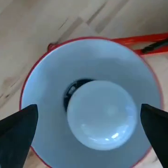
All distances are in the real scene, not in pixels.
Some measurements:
Determine the distance from the point at <87, 20> to the point at <130, 23>. Round it. Answer: About 3 inches
Estimate how far from the lens the point at <17, 95> is. Round it. Answer: About 10 inches
What's the camera's distance to the point at <51, 28>? Round it. Answer: About 9 inches
distance from the point at <51, 28> to the point at <8, 135>? Round it. Answer: About 8 inches
